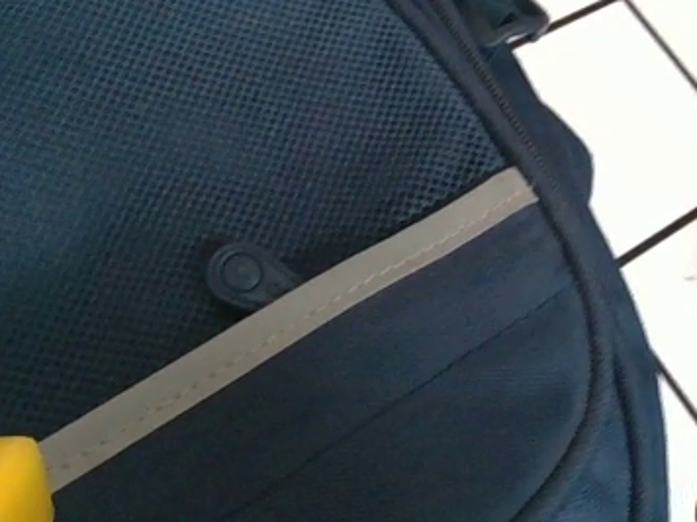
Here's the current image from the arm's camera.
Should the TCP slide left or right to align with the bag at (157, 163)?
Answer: left
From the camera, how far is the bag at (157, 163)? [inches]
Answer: 6.7 inches
